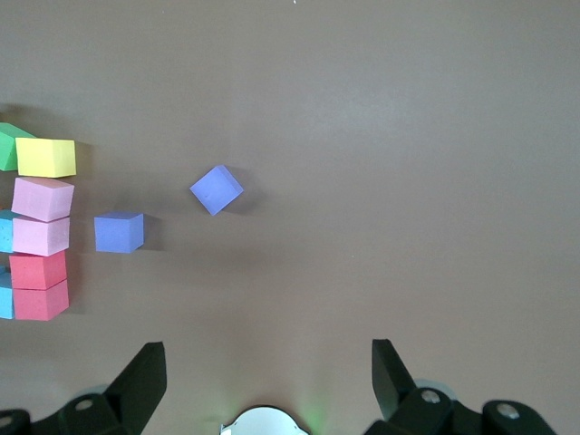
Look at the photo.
To hide the pink block located at (43, 199), which half of the photo should you cover, the right or left?
left

Pushing it away from the image centre, which direction does the yellow block located at (43, 158) go: left or right?
left

To move the yellow block located at (43, 158) off the picture by the shortest route, should it be slid right or left?
left

